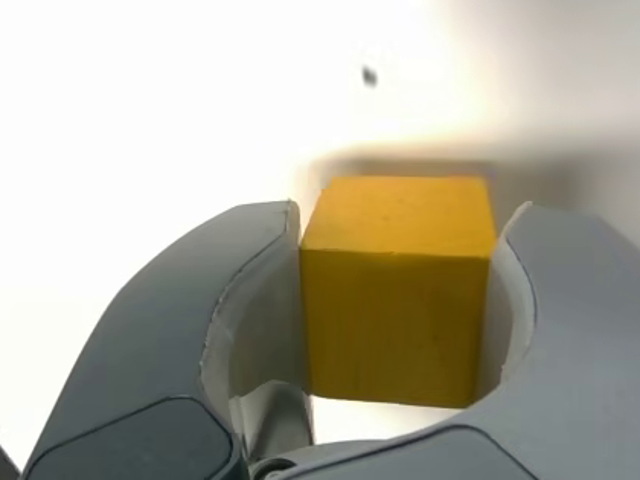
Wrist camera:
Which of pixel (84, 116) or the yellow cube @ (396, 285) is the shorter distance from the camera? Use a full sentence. In the depth comparison of pixel (84, 116) and the yellow cube @ (396, 285), the closer one is the yellow cube @ (396, 285).
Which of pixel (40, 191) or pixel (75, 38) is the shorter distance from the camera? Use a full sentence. In the depth comparison of pixel (40, 191) and pixel (75, 38), the closer one is pixel (75, 38).
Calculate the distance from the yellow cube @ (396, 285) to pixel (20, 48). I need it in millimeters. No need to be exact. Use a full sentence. A string stretched from the yellow cube @ (396, 285) to pixel (20, 48) would measure 141 mm.
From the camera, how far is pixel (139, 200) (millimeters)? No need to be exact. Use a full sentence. From the viewpoint of this photo, pixel (139, 200) is 199 mm away.
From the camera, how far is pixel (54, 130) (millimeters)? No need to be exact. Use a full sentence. Relative to the camera, pixel (54, 130) sits at a depth of 191 mm.
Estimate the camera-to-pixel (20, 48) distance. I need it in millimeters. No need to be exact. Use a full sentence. The distance between the lens and pixel (20, 48) is 179 mm.
